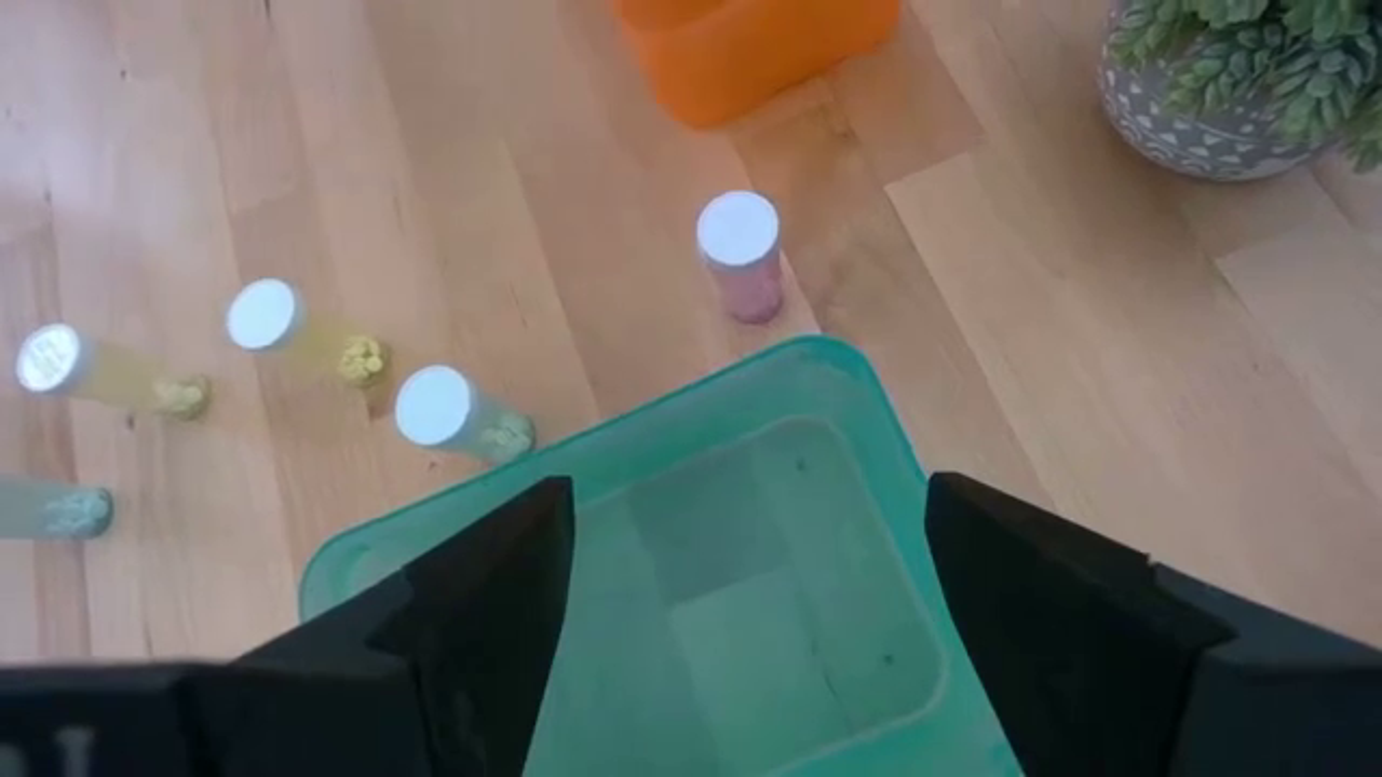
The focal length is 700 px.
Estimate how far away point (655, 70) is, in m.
0.266
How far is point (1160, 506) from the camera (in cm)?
23.9
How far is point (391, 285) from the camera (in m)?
0.313
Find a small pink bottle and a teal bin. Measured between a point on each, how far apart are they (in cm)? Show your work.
Small pink bottle: pixel (737, 227), depth ≈ 22.4 cm
Teal bin: pixel (761, 655), depth ≈ 24.8 cm
Gap across the image ≈ 14.7 cm
Depth gap = 24.8 - 22.4 = 2.4 cm
Total distance = √(gap across the image² + depth gap²) = √(14.7² + 2.4²) = 14.9 cm
